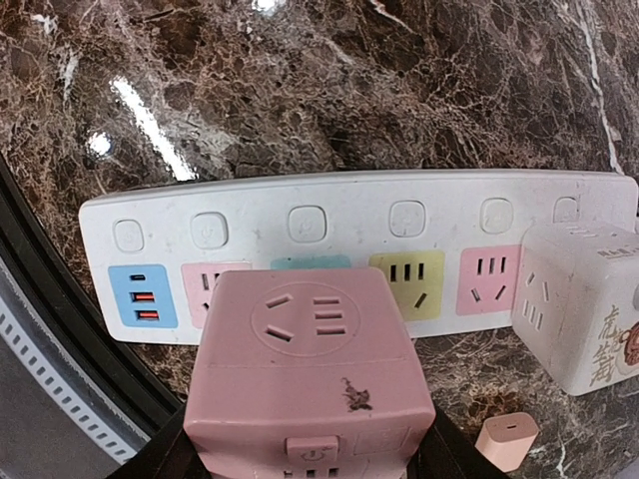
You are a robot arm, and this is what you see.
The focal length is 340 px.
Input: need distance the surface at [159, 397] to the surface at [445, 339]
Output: 19.6 centimetres
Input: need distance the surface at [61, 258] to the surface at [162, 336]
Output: 9.7 centimetres
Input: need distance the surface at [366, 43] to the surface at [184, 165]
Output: 10.9 centimetres
